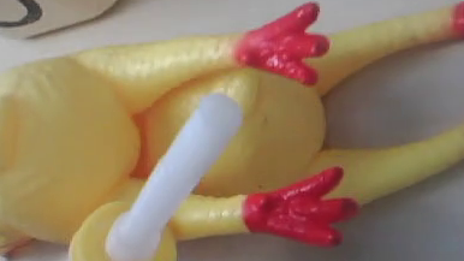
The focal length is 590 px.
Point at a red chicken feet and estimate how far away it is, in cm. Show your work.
Pixel: (295, 213)
Endpoints: (291, 185), (310, 243)
Size in pixels = sqrt((310 - 291)^2 + (243 - 185)^2) = 61 px
Real size ≈ 2.1 cm
Depth = focal length * real size / size in pixels = 590 * 2.1 / 61 = 20.3 cm
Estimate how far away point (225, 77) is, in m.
0.24
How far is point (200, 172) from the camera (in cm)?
15.7
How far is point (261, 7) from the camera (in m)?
0.34
